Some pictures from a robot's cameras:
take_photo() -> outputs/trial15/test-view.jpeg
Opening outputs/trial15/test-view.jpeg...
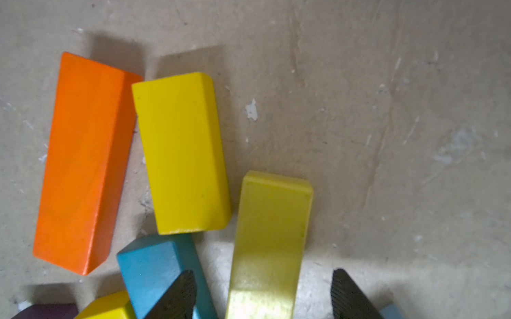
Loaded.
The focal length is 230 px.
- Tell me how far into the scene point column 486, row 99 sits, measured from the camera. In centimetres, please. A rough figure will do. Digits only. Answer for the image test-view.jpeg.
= 9
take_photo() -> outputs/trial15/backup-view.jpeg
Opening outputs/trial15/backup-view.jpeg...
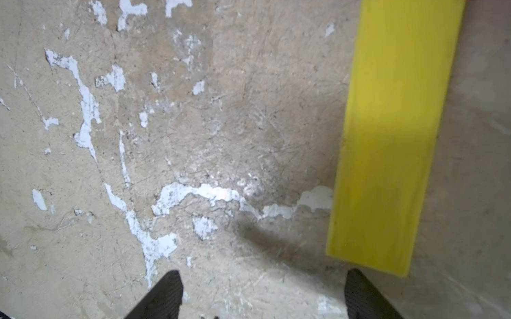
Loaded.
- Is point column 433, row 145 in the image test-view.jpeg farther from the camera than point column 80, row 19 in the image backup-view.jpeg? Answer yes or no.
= No.
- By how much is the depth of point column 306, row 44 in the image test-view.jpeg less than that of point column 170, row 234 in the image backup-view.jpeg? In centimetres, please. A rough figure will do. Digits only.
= 4
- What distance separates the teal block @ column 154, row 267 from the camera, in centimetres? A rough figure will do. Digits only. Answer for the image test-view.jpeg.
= 10
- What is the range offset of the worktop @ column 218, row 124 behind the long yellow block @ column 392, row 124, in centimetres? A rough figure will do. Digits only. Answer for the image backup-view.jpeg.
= 4
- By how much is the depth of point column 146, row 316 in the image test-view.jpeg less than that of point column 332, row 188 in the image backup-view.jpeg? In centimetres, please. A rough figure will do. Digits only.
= 3
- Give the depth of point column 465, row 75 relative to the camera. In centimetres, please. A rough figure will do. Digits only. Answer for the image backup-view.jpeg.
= 8
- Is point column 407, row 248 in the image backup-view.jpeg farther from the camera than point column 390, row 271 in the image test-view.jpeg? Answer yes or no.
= No.
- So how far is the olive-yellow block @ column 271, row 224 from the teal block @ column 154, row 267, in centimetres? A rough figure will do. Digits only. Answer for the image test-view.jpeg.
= 6
